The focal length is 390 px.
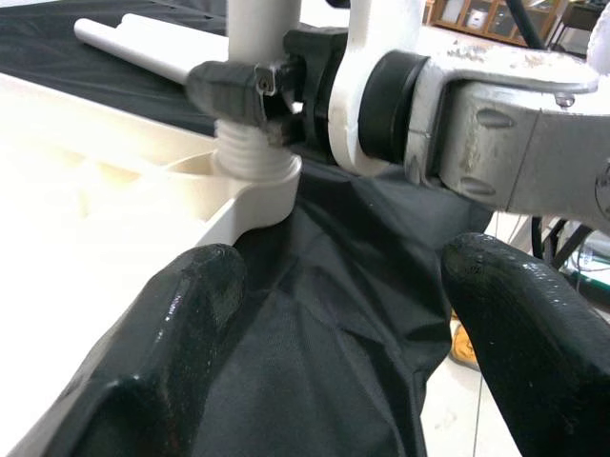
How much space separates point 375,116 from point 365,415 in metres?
0.12

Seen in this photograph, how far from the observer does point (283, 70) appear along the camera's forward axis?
145 mm

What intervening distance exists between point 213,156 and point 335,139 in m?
0.10

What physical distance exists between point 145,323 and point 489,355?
2.60 inches

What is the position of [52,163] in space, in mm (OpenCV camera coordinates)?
(-167, -43, 249)

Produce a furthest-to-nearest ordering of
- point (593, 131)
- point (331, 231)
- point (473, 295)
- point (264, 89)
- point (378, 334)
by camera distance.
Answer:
point (331, 231)
point (378, 334)
point (264, 89)
point (593, 131)
point (473, 295)

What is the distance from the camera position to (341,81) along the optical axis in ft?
0.45

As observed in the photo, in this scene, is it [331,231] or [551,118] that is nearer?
[551,118]

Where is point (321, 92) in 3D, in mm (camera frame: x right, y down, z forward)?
(5, -53, 149)

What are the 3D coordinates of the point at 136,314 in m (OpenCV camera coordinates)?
(-0.029, 0.014, 0.064)

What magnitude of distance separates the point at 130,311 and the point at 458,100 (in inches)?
4.51

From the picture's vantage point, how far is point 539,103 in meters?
0.11

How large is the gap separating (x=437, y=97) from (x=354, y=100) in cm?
2.9

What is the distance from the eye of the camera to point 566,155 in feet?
0.38

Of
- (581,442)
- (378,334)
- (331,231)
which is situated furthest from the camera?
(331,231)

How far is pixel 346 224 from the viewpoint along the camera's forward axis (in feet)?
0.82

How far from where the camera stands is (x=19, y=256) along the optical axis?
0.652 feet

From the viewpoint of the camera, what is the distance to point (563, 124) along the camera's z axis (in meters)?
0.11

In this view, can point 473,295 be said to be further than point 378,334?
No

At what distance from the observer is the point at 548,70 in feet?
0.40

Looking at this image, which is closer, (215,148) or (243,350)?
(243,350)

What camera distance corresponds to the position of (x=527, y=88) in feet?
0.39

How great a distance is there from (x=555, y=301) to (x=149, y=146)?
0.766 feet
